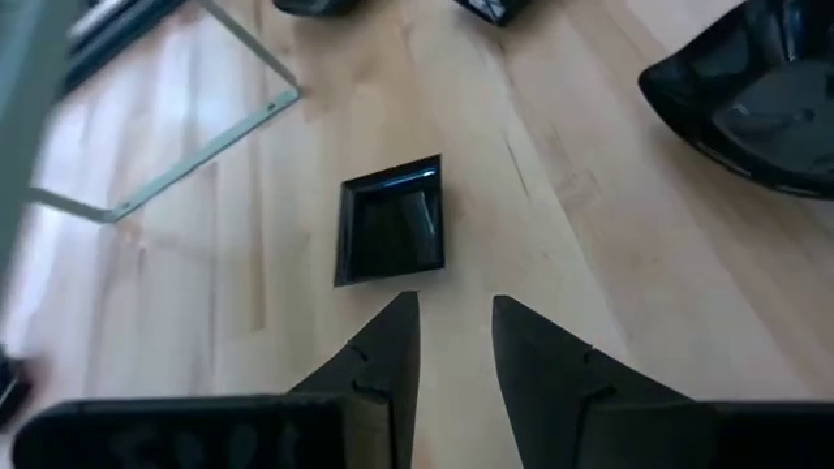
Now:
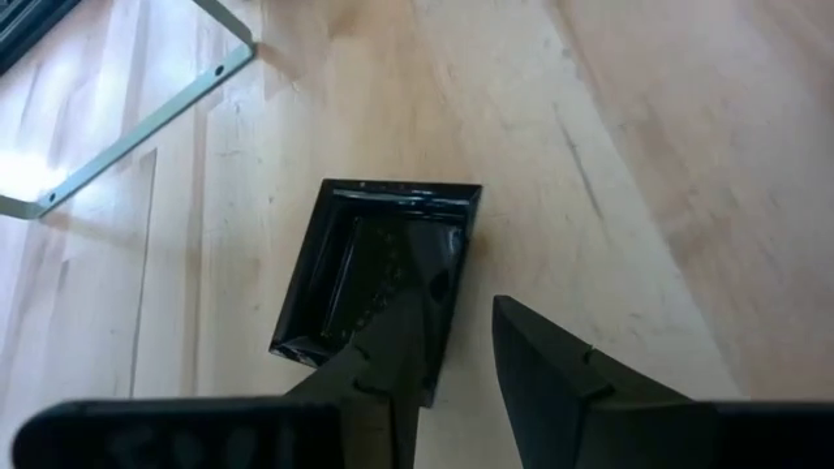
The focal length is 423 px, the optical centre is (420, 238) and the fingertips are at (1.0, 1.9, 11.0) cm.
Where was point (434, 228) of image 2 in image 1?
[417, 196]
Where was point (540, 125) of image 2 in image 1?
[492, 137]
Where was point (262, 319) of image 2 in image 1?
[315, 274]
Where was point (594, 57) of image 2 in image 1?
[526, 102]
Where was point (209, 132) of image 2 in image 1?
[262, 155]
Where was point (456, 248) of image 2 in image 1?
[435, 208]
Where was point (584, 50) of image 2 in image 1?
[520, 98]
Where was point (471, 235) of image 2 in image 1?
[442, 196]
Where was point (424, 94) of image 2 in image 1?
[420, 121]
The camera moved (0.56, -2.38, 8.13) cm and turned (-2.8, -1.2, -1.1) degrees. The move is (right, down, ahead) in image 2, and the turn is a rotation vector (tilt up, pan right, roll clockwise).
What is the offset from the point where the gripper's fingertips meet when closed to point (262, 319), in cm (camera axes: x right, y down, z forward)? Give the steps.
Same point in image 1: (315, 274)
Lens distortion: small
Corrected for the turn = (315, 274) rotated by (2.8, 1.2, 1.1) degrees = (324, 251)
Disparity in y = 251 - 319 = -68 px
Pixels from centre = 251 - 238 = 13 px
Depth = (focal length * move down - pixels from centre * move ahead) / disparity = (423 * (-2.38) - 13 * 8.13) / (-68) = (-1006.74 - 105.69) / (-68) = -1112.43 / (-68) = 16.4 cm
Right of the camera = (x - centre x) * depth / focal length = (262 - 420) * 16.4 / 423 = -6.1 cm
Down from the camera = (y - centre y) * depth / focal length = (319 - 238) * 16.4 / 423 = 3.1 cm
From the fingertips = (right, down, depth) - fingertips = (-6.1, 3.1, 16.4) - (1.0, 1.9, 11.0) = (-7.1, 1.2, 5.4) cm
Between the fingers? no
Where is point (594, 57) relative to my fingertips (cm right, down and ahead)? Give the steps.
Same point in image 1: (526, 102)
Lens distortion: small
Corrected for the turn = (526, 102) rotated by (2.8, 1.2, 1.1) degrees = (540, 80)
Disparity in x = 540 - 594 = -54 px
Pixels from centre = 540 - 420 = 120 px
Depth = (focal length * move right - pixels from centre * move ahead) / disparity = (423 * 0.56 - 120 * 8.13) / (-54) = (236.88 - 975.6) / (-54) = -738.72 / (-54) = 13.7 cm
Right of the camera = (x - centre x) * depth / focal length = (594 - 420) * 13.7 / 423 = 5.6 cm
Down from the camera = (y - centre y) * depth / focal length = (57 - 238) * 13.7 / 423 = -5.9 cm
From the fingertips = (right, down, depth) - fingertips = (5.6, -5.9, 13.7) - (1.0, 1.9, 11.0) = (4.6, -7.8, 2.7) cm
Between the fingers? no
